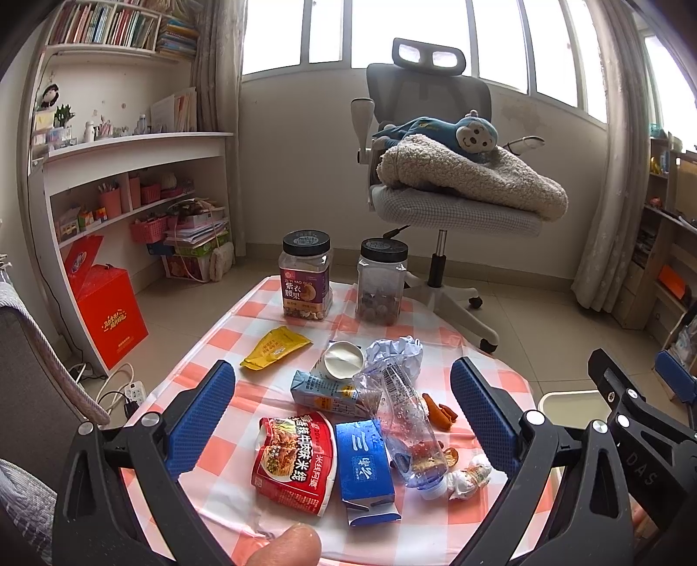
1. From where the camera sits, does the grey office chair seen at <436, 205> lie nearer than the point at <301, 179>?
Yep
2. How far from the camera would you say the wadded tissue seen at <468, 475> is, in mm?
230
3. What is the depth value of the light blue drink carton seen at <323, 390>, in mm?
331
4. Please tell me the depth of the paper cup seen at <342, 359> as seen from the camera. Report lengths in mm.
351
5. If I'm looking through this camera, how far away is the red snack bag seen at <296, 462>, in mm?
240
